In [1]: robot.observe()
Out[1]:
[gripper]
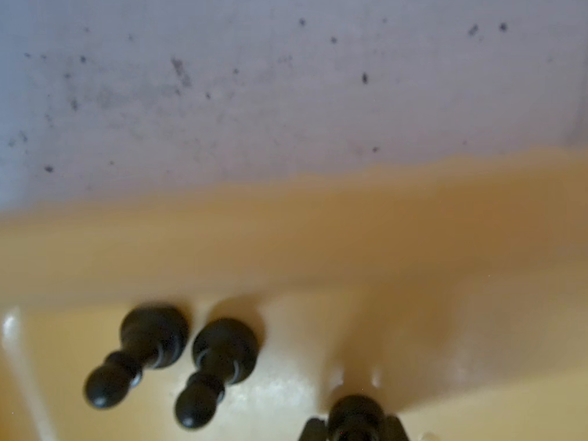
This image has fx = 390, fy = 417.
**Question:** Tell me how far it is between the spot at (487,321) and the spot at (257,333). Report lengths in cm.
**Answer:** 5.6

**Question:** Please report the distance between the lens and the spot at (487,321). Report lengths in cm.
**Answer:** 8.8

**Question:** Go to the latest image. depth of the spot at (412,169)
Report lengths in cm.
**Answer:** 8.5

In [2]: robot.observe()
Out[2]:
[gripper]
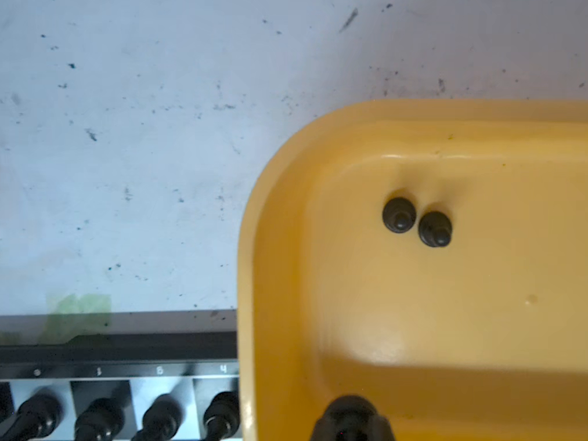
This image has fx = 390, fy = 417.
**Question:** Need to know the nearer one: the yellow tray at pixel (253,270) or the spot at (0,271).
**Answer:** yellow tray at pixel (253,270)

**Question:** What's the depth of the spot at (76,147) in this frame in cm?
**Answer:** 20.9

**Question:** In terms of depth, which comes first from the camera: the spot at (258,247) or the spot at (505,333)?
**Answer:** spot at (258,247)

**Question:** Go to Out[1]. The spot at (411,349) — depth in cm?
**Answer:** 9.4

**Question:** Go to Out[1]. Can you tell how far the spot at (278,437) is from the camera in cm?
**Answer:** 10.9

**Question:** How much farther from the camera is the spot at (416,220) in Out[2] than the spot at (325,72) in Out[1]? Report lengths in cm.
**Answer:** 9.4

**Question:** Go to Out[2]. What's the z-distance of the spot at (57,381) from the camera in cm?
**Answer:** 21.6

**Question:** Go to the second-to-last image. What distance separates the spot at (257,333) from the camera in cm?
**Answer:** 9.9

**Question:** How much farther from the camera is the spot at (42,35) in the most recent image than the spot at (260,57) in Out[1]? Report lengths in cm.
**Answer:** 11.8

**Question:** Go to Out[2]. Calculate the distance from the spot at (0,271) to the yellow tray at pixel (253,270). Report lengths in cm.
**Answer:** 17.1

